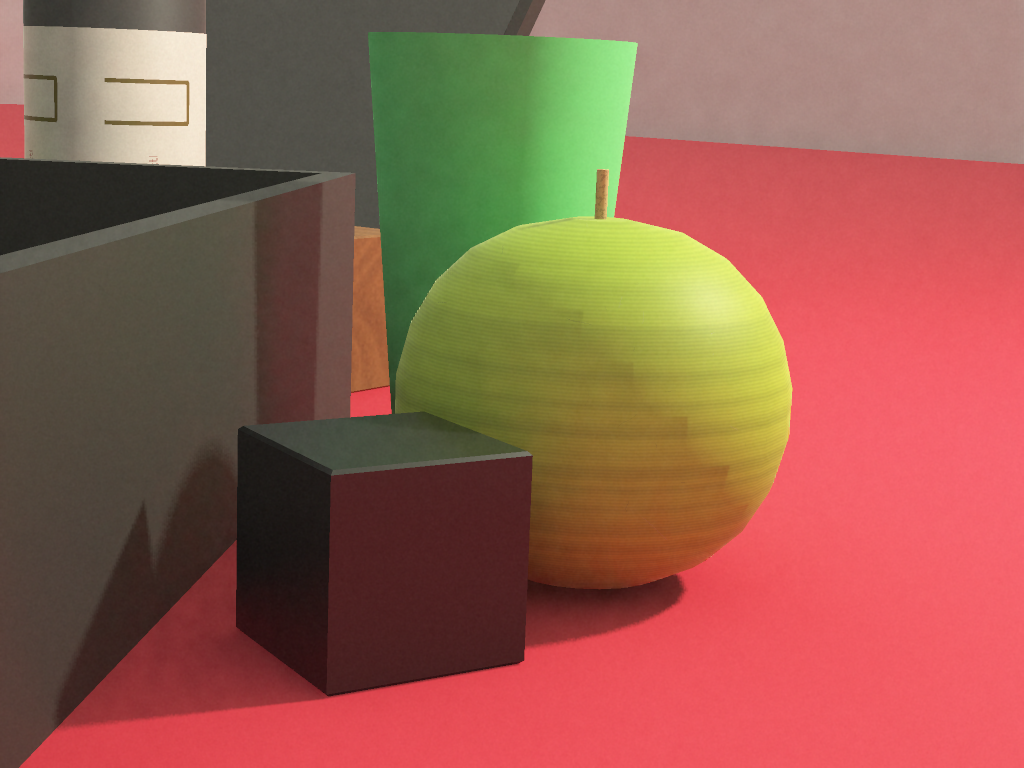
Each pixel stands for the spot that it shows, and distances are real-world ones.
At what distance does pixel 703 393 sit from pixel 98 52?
0.982 feet

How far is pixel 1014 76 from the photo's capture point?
105.62 inches

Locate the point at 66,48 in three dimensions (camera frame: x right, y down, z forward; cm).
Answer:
(-14.3, -10.8, 54.4)

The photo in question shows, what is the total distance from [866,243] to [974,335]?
1.444 feet

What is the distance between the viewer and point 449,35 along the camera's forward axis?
38.3 cm

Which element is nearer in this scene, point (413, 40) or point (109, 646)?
point (109, 646)

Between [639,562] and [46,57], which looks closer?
[639,562]

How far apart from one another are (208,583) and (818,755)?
0.449ft

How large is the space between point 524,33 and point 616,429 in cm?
59.5

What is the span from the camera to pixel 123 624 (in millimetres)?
301

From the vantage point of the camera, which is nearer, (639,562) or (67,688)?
(67,688)

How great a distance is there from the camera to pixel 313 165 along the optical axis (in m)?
0.933

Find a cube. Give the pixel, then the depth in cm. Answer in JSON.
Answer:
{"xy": [382, 548], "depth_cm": 28.7}

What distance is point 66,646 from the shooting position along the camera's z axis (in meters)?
0.272

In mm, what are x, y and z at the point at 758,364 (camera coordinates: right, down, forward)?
(48, -4, 331)

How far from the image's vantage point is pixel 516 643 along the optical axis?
0.306 metres

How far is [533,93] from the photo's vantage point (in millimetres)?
385

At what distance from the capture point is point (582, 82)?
1.278 ft
